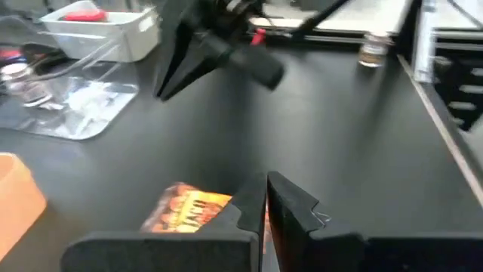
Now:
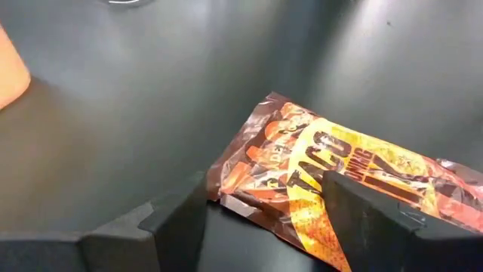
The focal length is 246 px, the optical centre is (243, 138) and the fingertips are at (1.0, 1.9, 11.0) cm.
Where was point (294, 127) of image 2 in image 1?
[183, 199]
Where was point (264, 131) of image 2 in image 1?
[169, 204]
